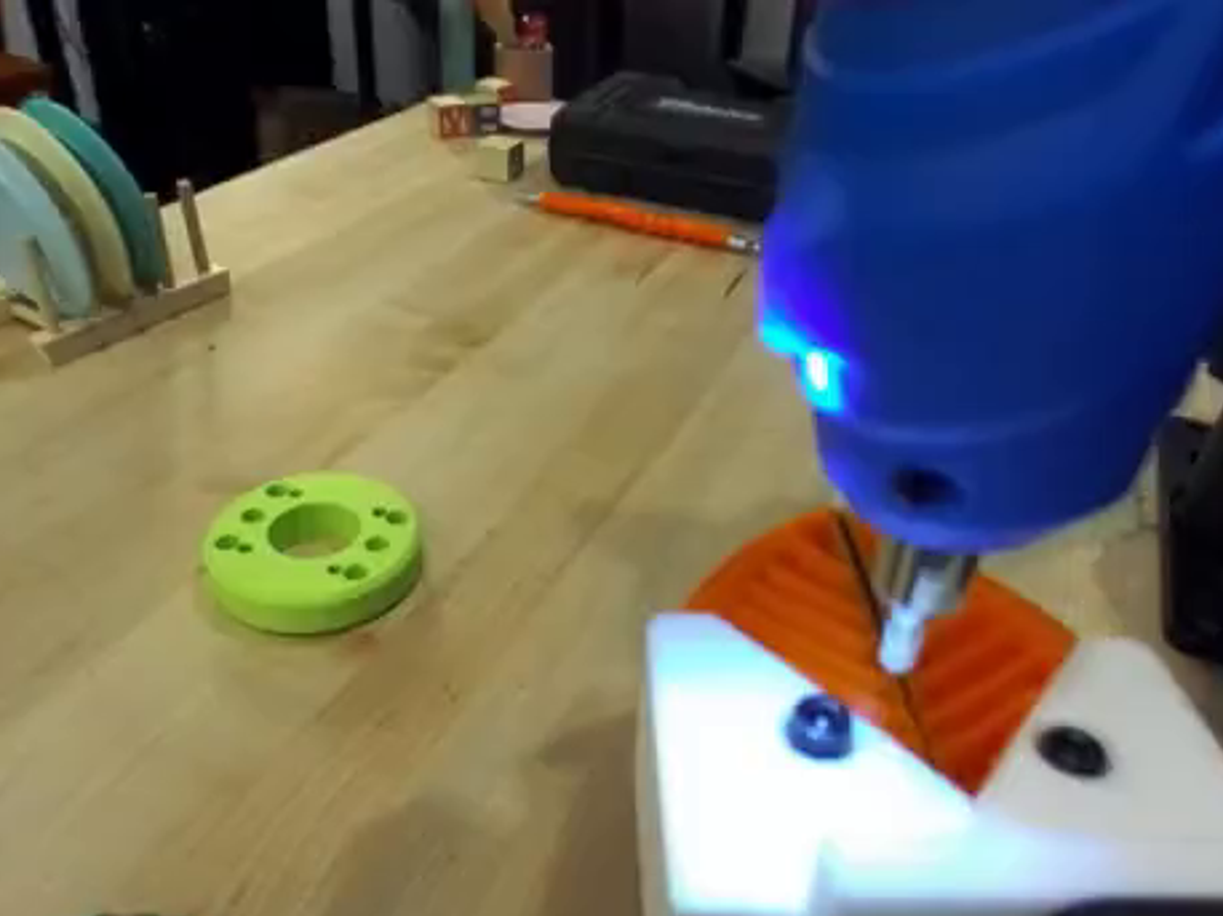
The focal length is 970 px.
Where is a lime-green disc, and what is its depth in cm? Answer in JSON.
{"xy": [316, 556], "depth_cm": 42.0}
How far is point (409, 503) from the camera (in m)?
0.460
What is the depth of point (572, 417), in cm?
53.2
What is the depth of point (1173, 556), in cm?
44.6
